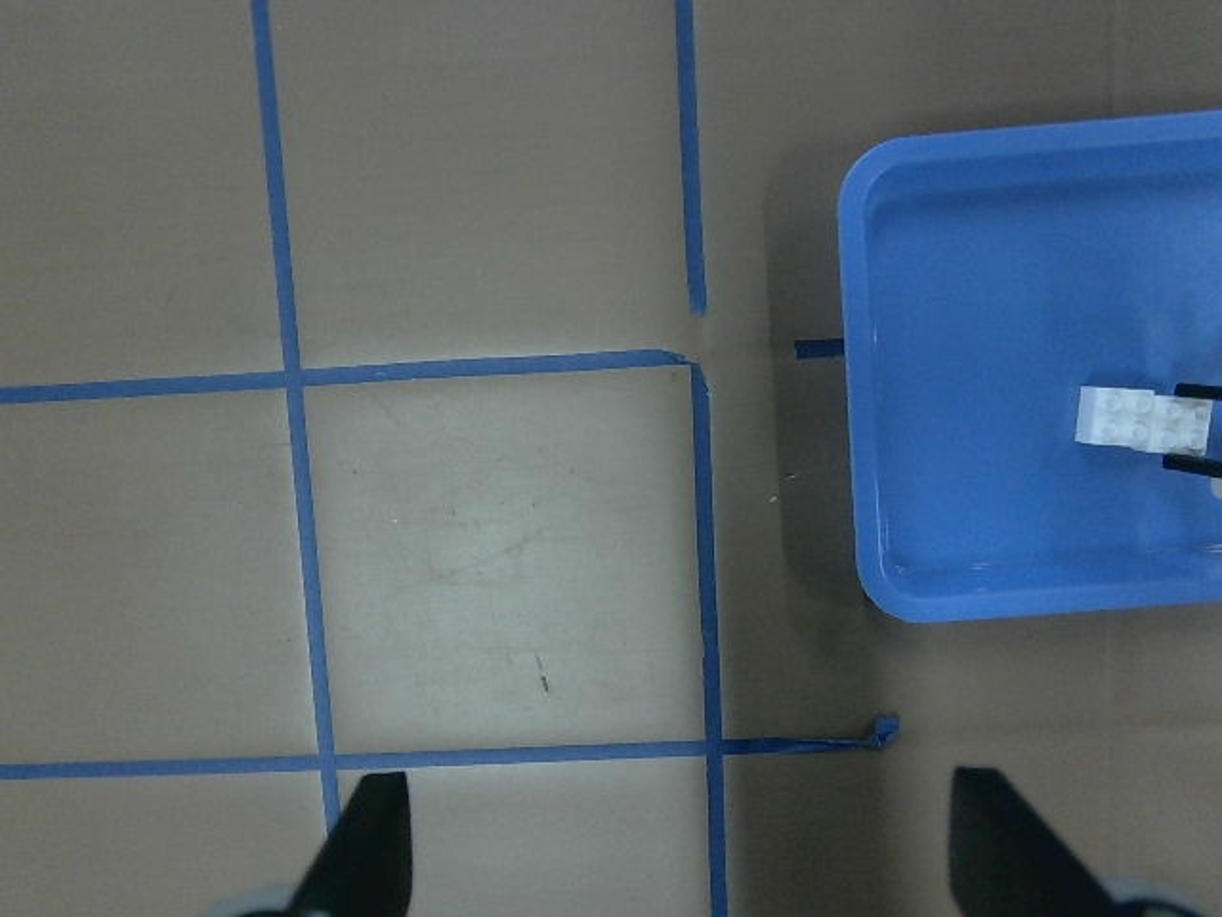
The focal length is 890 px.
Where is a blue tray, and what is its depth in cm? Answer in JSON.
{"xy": [1024, 266], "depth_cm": 50.7}
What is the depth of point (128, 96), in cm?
51.1
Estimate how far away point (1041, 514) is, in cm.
52.3
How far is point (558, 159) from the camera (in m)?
0.508
